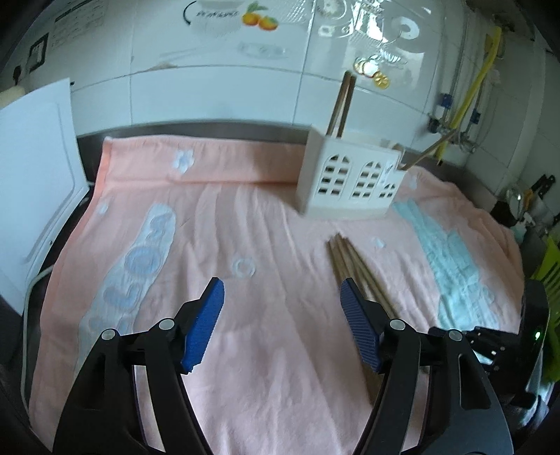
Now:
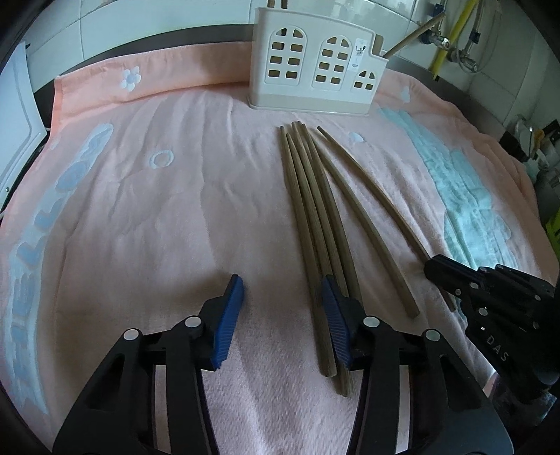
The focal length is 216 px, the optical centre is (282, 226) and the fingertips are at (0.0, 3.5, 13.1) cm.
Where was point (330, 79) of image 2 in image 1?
[363, 194]
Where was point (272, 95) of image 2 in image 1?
[319, 207]
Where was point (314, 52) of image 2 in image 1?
[355, 174]
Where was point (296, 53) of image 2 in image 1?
[342, 175]
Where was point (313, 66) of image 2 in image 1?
[352, 185]
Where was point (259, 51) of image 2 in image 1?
[314, 172]
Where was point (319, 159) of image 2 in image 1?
[358, 272]
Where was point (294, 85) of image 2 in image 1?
[336, 199]
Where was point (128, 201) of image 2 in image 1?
[228, 305]
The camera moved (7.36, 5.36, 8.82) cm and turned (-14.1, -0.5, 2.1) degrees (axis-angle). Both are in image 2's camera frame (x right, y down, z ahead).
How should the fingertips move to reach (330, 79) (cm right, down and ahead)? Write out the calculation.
Same point in image 1: (363, 194)
Lens distortion: too large to triangulate
Depth by eye ≈ 23.4 cm
Right of the camera ≈ 6.4 cm
Down from the camera ≈ -19.5 cm
From the fingertips = (right, down, depth) − fingertips = (6.4, -19.5, 23.4) − (0.0, 3.5, 13.1) = (6.4, -23.0, 10.3) cm
Between the fingers? no
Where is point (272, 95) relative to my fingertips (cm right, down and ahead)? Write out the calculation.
Same point in image 1: (319, 207)
Lens distortion: too large to triangulate
Depth by eye ≈ 24.4 cm
Right of the camera ≈ -1.2 cm
Down from the camera ≈ -17.1 cm
From the fingertips = (right, down, depth) − fingertips = (-1.2, -17.1, 24.4) − (0.0, 3.5, 13.1) = (-1.2, -20.6, 11.3) cm
Between the fingers? no
